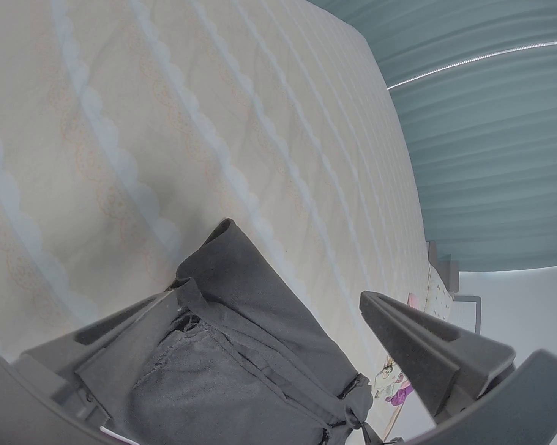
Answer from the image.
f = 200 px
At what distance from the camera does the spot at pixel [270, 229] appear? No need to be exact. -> The spot at pixel [270, 229] sits about 20 cm away.
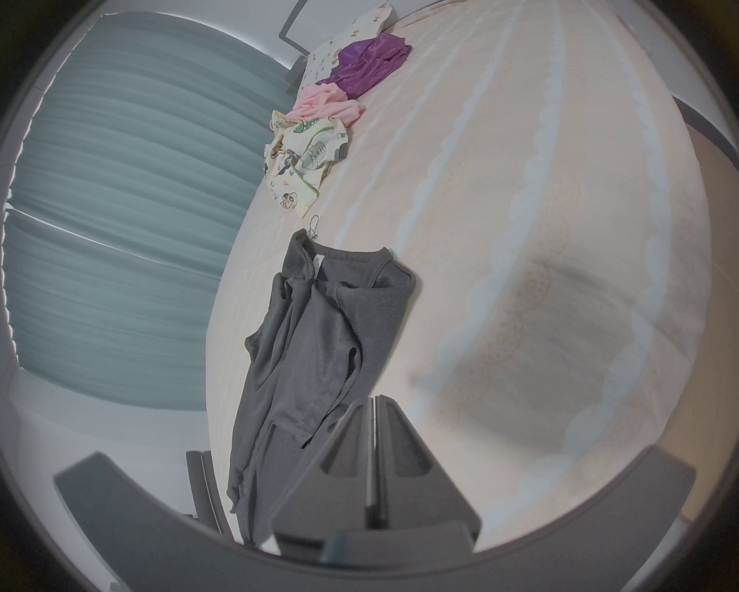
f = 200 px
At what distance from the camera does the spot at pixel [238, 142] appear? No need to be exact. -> The spot at pixel [238, 142] sits about 103 cm away.
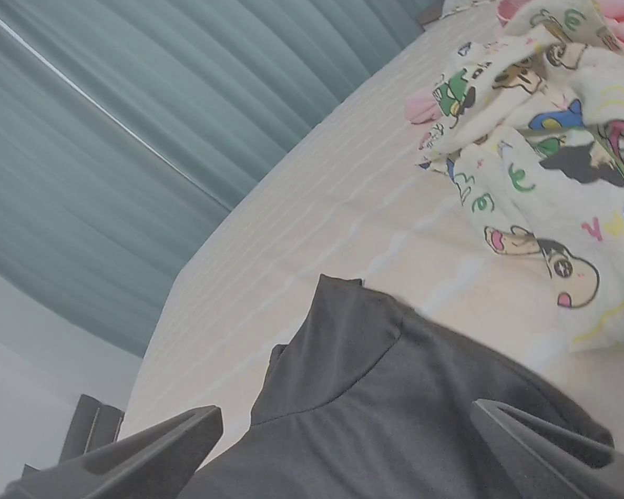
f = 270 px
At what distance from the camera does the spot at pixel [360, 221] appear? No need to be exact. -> The spot at pixel [360, 221] sits about 33 cm away.
